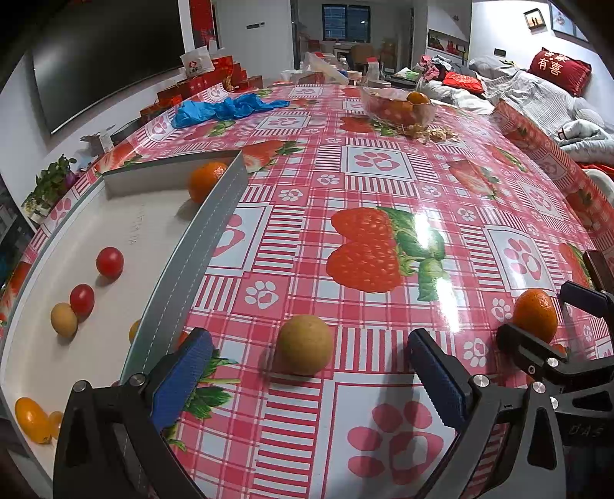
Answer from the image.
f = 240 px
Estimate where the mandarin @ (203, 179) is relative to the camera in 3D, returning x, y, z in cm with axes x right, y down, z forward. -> (-8.1, -6.4, 16.0)
